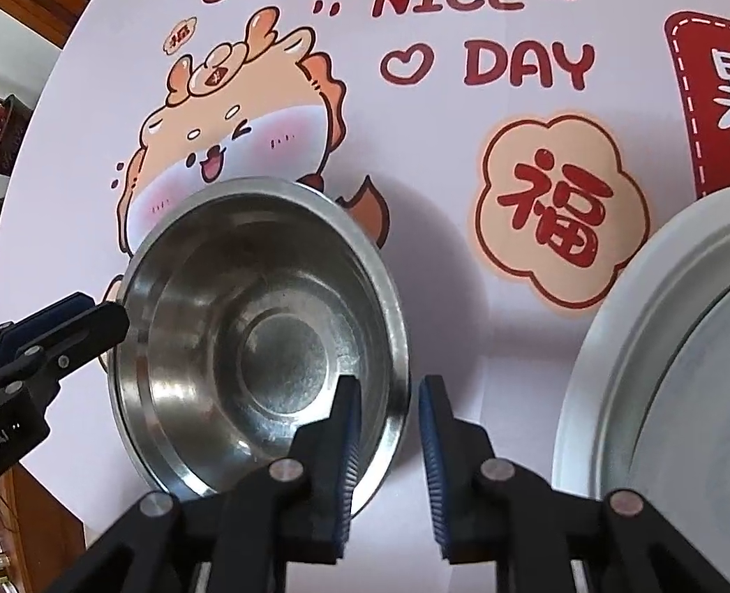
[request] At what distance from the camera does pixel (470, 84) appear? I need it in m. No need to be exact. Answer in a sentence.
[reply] In camera coordinates, pixel (470, 84) has a depth of 0.19 m.
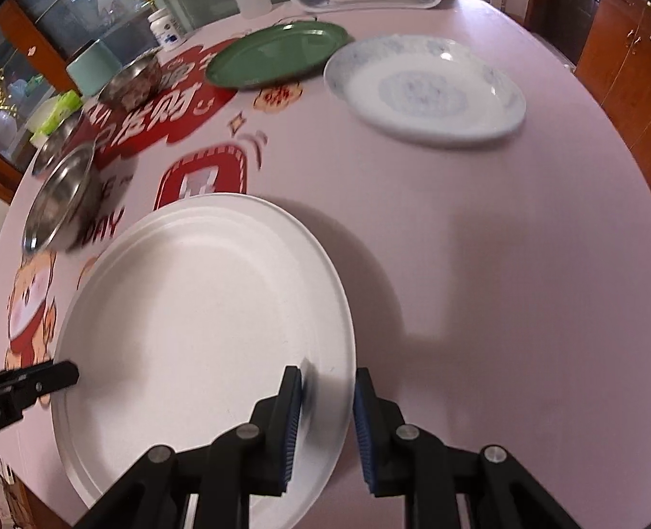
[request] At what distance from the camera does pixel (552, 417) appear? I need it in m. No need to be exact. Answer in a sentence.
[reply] In camera coordinates, pixel (552, 417) has a depth of 0.12 m.
